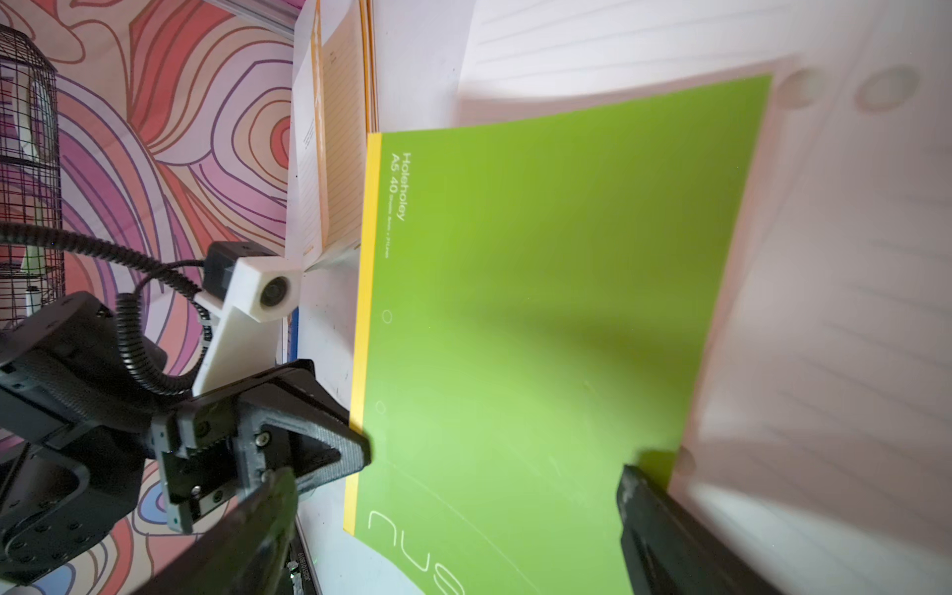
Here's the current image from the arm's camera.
### How far off is the green cover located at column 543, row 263 from the hand's fingertips in centimeters? Answer in a sentence.
The green cover sits 7.3 centimetres from the gripper's fingertips.

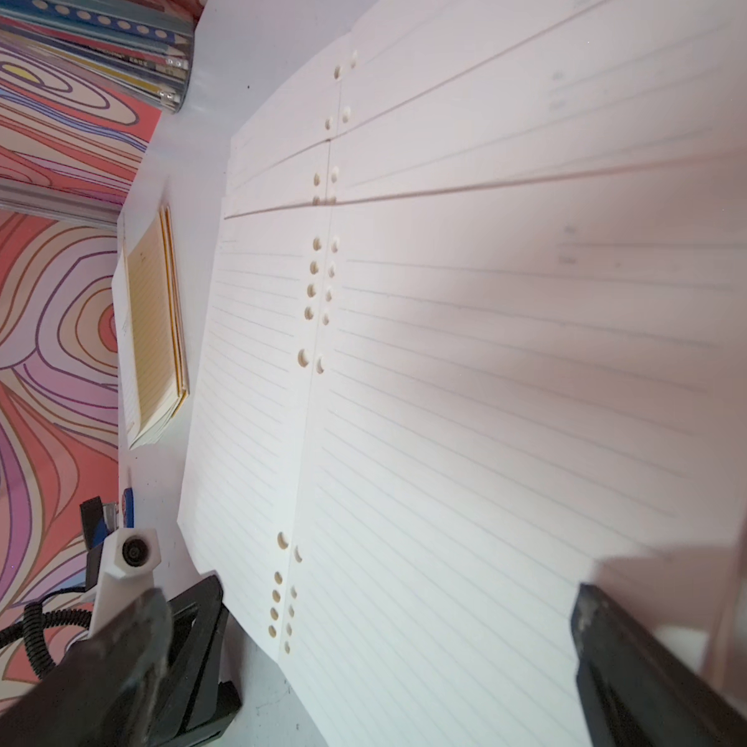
### How far off is the notebook located at column 516, row 286 from the hand's fingertips in centimeters? Answer in a sentence.
The notebook located at column 516, row 286 sits 8.2 centimetres from the gripper's fingertips.

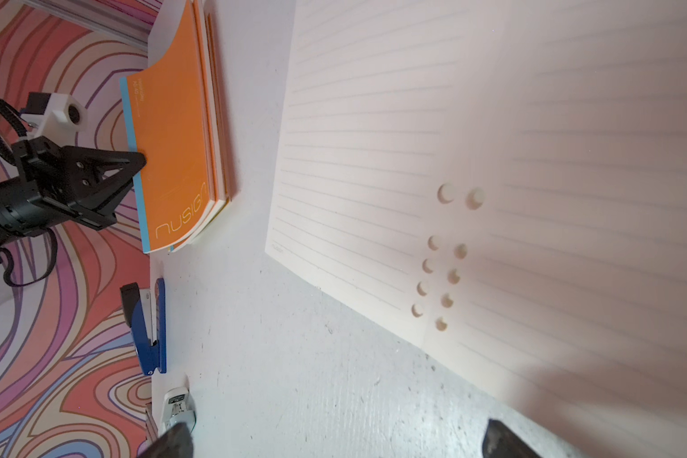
### How far off is the notebook located at column 528, row 183 from the hand's fingertips in centimeters? Answer in a sentence.
The notebook located at column 528, row 183 sits 10.0 centimetres from the gripper's fingertips.

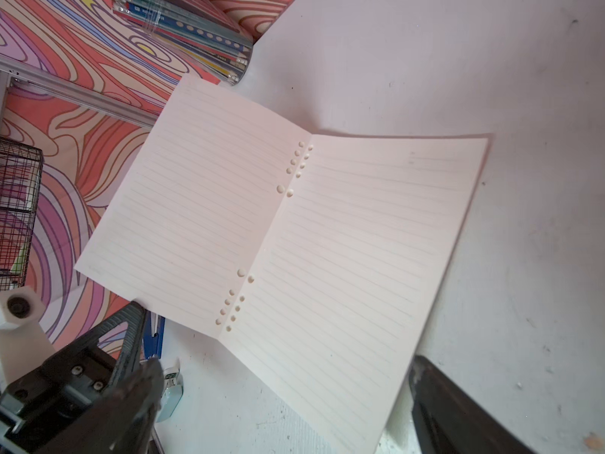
### How far off is the notebook located at column 273, row 233 from the hand's fingertips in centimeters? Answer in a sentence.
The notebook located at column 273, row 233 sits 18.6 centimetres from the gripper's fingertips.

